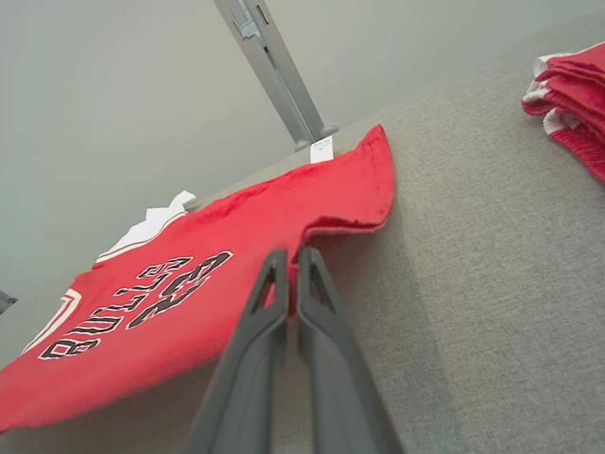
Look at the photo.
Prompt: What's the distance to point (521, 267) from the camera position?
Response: ~0.221 m.

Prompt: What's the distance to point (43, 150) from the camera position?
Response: ~0.676 m.

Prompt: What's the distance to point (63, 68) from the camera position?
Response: ~0.585 m.

